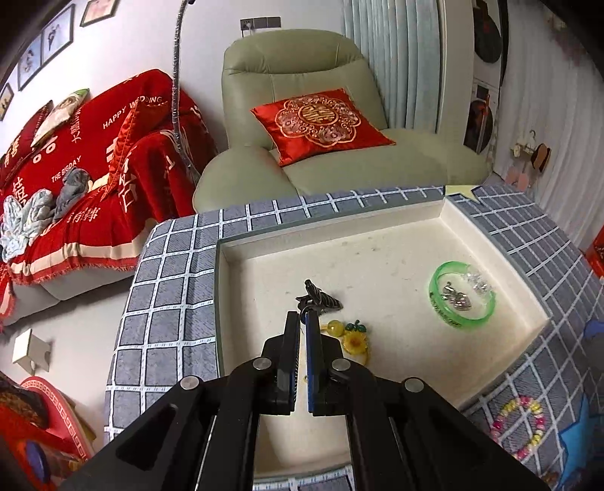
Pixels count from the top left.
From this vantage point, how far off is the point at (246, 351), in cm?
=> I'd say 17.1 cm.
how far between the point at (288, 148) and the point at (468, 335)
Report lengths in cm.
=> Looks like 70.9 cm.
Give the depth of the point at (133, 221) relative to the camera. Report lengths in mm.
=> It's about 574 mm away.
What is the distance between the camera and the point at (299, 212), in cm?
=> The camera is 30.9 cm from the point at (299, 212).
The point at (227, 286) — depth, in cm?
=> Estimated at 20.8 cm.
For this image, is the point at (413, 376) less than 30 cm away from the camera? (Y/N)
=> Y
